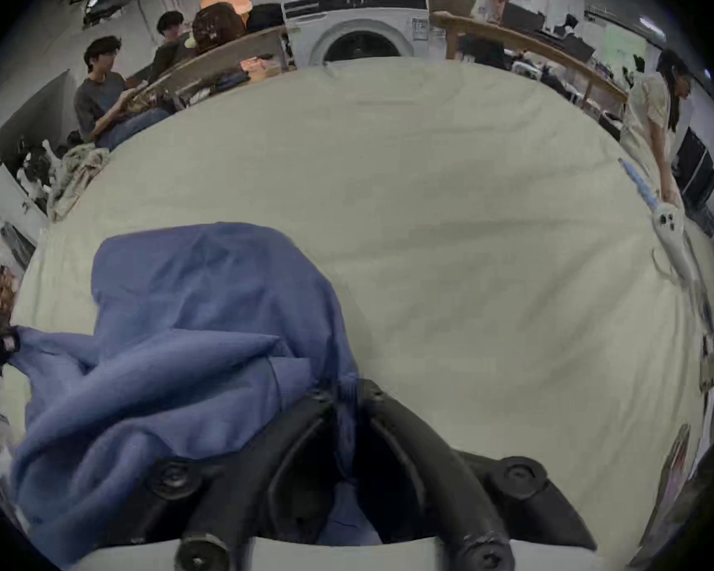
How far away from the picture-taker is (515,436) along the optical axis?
0.278 ft

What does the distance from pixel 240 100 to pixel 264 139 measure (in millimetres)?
254

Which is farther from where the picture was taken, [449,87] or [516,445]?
[449,87]

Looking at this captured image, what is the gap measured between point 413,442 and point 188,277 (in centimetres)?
15.3

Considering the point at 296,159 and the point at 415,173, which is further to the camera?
the point at 296,159

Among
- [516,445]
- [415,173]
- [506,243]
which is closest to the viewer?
[516,445]

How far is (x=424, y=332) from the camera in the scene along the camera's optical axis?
113mm

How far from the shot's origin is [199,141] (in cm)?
25.0

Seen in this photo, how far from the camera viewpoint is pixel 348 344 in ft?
0.361

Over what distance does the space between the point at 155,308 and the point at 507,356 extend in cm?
20.9

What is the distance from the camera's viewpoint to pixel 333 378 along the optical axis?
0.332 feet

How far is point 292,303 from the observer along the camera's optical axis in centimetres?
11.6

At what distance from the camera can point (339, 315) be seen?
0.382ft

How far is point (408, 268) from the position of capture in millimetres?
129

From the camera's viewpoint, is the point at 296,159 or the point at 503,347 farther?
the point at 296,159

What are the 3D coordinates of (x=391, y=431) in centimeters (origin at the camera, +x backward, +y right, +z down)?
(-6.6, 1.1, 4.7)

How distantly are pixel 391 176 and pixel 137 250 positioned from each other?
21.5 centimetres

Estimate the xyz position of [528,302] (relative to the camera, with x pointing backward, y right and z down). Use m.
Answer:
(-0.115, 0.100, 0.011)

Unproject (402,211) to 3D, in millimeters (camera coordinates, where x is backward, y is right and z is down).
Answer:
(-148, 30, -48)

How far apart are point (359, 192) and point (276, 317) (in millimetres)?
103

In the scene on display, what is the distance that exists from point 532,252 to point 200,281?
8.47 inches

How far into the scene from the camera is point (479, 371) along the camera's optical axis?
0.335 feet

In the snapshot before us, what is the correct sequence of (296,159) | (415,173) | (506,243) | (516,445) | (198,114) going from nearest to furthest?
(516,445)
(506,243)
(415,173)
(296,159)
(198,114)
